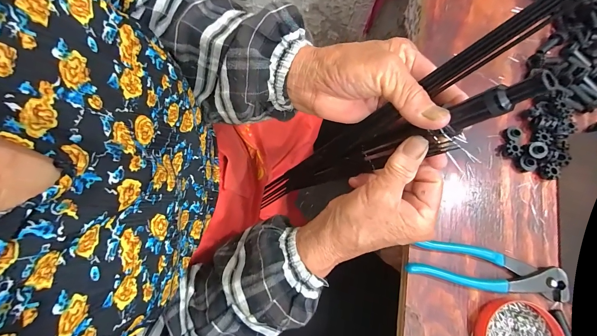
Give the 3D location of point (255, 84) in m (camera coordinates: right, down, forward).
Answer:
(-0.036, -0.071, 0.233)

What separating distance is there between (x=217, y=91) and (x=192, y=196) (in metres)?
0.106

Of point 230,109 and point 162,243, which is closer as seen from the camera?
point 162,243

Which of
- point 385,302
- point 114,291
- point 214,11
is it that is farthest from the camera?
point 385,302

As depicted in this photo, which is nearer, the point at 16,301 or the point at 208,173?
the point at 16,301

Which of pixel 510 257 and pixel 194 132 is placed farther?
pixel 510 257

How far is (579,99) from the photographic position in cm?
34.5

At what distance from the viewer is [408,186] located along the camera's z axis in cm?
24.6

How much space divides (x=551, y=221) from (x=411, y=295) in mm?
186

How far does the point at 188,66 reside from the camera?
268 mm

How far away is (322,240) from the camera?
0.758 ft

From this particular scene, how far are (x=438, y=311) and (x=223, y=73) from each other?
0.309 m

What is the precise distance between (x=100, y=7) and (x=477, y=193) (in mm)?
377

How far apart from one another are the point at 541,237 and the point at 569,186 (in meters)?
0.070

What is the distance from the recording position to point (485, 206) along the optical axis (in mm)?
310

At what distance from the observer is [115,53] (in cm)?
17.9

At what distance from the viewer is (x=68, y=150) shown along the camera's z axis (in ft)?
0.519

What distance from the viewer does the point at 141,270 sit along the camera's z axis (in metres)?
0.199

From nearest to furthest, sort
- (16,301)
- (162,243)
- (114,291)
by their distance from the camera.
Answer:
1. (16,301)
2. (114,291)
3. (162,243)

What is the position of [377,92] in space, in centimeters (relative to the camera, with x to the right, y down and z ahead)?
(5.8, -5.6, 20.3)

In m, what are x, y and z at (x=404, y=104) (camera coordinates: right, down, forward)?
(0.076, -0.045, 0.197)

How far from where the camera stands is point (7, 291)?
12.7 centimetres

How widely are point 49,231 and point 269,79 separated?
174 mm
